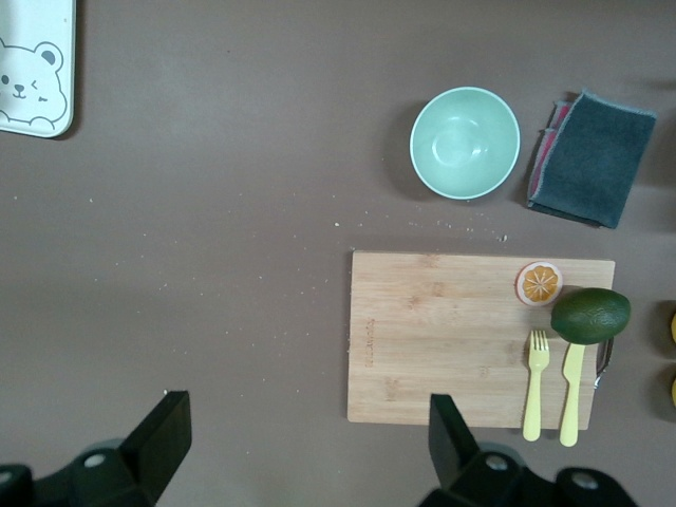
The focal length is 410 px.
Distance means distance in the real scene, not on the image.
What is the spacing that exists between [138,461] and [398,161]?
448 mm

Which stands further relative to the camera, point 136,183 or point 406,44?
point 136,183

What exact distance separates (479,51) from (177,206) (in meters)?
0.416

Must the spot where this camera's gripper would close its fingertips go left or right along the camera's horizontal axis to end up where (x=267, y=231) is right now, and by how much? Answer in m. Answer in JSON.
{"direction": "left", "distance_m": 0.083}

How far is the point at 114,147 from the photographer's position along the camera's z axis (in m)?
0.514

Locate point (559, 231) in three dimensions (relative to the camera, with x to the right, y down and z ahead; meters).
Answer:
(0.277, -0.030, 0.515)

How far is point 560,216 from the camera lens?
1.669 ft

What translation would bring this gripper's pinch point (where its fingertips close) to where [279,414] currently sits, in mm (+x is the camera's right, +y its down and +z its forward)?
(-76, 167, 416)

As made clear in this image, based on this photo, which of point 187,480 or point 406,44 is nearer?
point 406,44

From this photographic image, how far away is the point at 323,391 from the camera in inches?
22.42

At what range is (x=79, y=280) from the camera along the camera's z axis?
0.549 m

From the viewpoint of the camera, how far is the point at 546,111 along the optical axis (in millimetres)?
488

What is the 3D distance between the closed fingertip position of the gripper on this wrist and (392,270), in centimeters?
36.5

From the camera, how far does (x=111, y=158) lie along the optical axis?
1.696 ft

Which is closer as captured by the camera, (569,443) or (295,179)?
(295,179)

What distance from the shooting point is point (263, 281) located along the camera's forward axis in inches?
21.32

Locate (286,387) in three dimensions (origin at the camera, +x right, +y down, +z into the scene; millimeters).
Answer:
(-75, 184, 570)

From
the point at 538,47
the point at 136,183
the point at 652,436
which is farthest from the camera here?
the point at 652,436

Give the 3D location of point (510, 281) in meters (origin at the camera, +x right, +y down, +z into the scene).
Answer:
(0.215, 0.033, 0.515)

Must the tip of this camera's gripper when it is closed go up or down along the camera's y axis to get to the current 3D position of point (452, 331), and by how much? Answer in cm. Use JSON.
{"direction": "down", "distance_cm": 3.9}

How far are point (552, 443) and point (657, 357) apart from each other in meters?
0.182

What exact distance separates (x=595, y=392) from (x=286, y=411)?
1.404 ft

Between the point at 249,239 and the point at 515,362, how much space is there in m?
0.385

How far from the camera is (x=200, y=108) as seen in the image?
0.502 meters

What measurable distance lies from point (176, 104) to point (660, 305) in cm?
67.1

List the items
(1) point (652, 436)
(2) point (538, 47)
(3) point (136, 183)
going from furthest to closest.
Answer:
(1) point (652, 436) > (3) point (136, 183) > (2) point (538, 47)

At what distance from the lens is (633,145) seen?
0.478m
